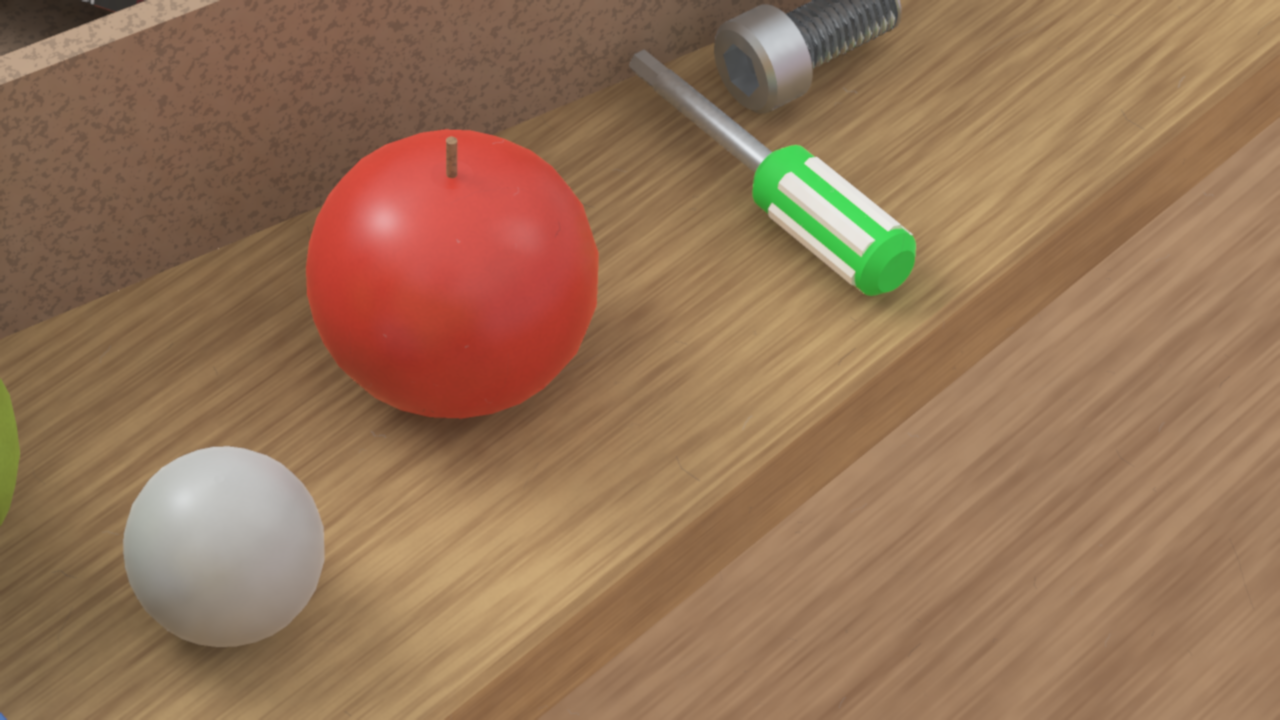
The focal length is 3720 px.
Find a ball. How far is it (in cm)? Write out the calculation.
Location: (224, 547)
Edge pixels: (124, 547), (323, 547)
Span in pixels = 323 - 124 = 199 px
True span ≈ 4.2 cm
Depth = focal length · true span / span in pixels = 3720 · 4.2 / 199 = 78.5 cm
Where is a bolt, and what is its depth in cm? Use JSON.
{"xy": [793, 46], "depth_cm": 91.6}
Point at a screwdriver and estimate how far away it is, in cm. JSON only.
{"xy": [801, 193], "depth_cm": 88.5}
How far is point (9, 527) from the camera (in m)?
0.827
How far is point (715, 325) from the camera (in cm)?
87.8
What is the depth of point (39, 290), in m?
0.865
